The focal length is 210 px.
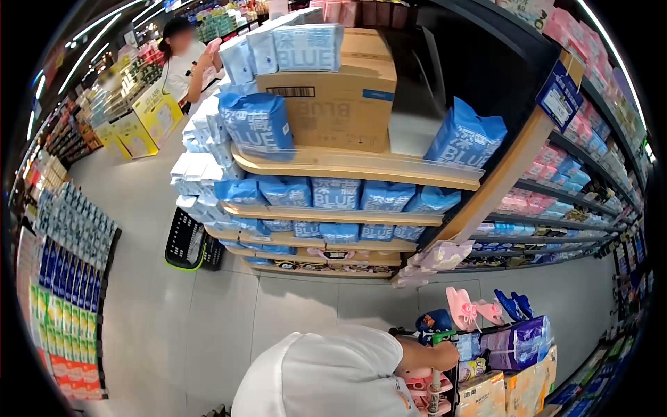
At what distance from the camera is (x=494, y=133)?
322 mm

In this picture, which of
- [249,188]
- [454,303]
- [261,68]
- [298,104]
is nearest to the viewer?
[261,68]

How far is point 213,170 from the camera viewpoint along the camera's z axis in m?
0.64

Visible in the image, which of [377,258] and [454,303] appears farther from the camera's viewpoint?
[377,258]

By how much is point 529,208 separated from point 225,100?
3.978ft

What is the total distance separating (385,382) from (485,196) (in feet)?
1.64

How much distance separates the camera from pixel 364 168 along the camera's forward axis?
0.49m

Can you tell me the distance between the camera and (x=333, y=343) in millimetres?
200

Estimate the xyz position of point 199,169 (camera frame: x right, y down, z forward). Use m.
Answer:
(-0.490, -0.163, 0.647)

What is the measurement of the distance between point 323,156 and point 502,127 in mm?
401

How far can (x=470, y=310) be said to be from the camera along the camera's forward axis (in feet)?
2.24

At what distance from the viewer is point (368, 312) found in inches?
54.06

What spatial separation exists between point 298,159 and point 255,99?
16.5 cm

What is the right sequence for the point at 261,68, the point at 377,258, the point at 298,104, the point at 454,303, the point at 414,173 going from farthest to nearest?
the point at 377,258
the point at 454,303
the point at 414,173
the point at 298,104
the point at 261,68

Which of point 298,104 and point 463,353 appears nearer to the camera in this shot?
point 298,104

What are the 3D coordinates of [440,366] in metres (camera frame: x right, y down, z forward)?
(0.297, 0.429, 0.430)

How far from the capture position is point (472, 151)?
356 mm

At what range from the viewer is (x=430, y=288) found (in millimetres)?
1531

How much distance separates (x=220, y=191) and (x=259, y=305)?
1.15 meters

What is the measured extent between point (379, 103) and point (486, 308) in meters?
0.93

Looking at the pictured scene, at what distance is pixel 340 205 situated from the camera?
0.66 m

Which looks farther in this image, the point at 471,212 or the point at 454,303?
the point at 454,303

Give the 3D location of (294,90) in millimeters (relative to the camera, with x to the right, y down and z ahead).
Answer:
(-78, -240, 358)
